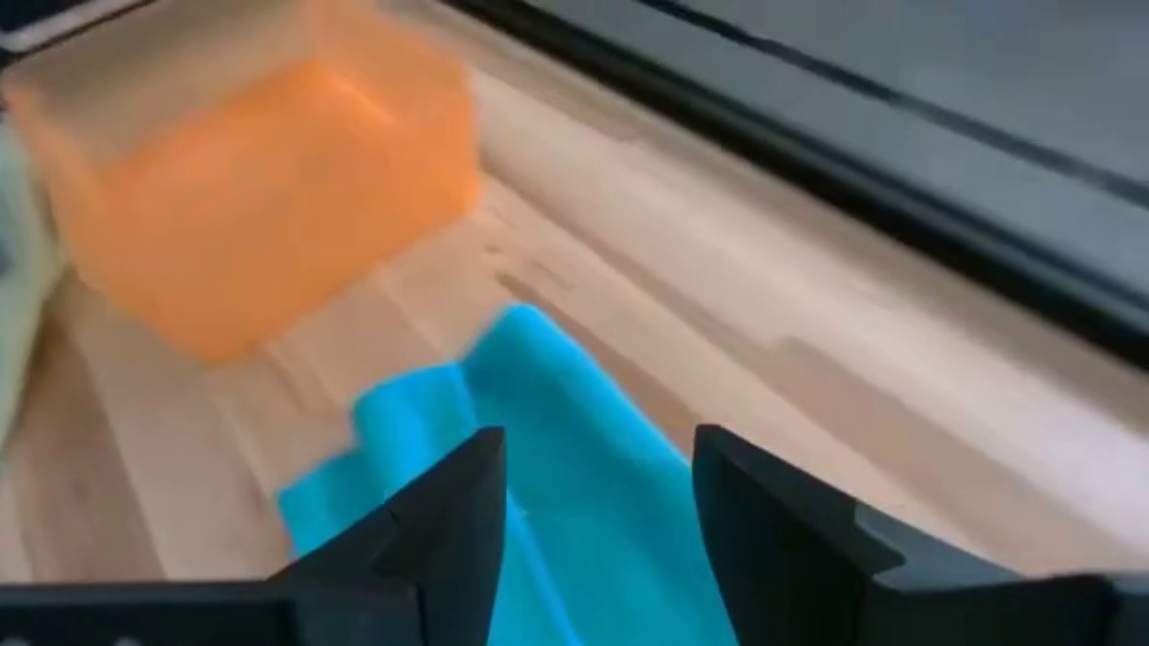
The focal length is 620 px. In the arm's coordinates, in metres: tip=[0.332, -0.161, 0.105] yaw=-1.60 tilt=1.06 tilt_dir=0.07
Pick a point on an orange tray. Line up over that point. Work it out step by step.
Orange tray: at (251, 182)
Going straight down, the gripper lands at: (645, 630)
Offset right in the image ≈ -0.213 m
Offset up in the image ≈ 0.259 m
Image right, in the arm's axes = (cos(yaw), sin(yaw)) = (cos(-1.60), sin(-1.60)) = (-0.029, -1.000)
Image up, in the arm's axes = (-sin(yaw), cos(yaw)) = (1.000, -0.029)
Move = offset right × image right + offset up × image up = -0.213 × (-0.029, -1.000) + 0.259 × (1.000, -0.029) = (0.265, 0.205) m
Target = tip + move = (0.332, -0.161) + (0.265, 0.205) = (0.597, 0.044) m
Distance to move = √(0.265² + 0.205²) = 0.335 m
Lined up to begin with (within 0.02 m)? 0.335 ≥ 0.02, so no
